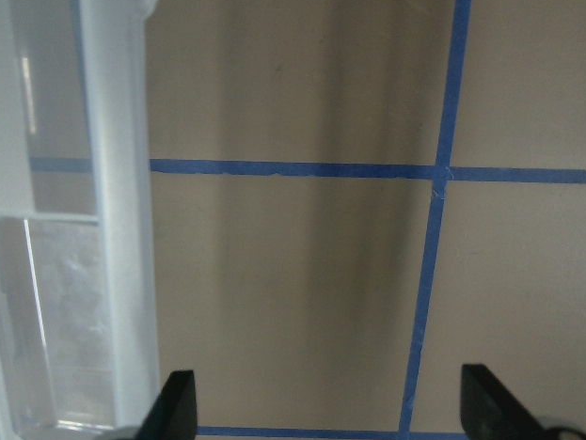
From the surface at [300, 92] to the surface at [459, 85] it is 104 millimetres.
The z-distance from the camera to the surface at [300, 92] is 289 millimetres.
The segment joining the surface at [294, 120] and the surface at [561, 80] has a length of 176 millimetres.
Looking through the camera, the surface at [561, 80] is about 284 millimetres away.
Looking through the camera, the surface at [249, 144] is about 302 millimetres away.
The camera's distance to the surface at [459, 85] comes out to 286 millimetres.
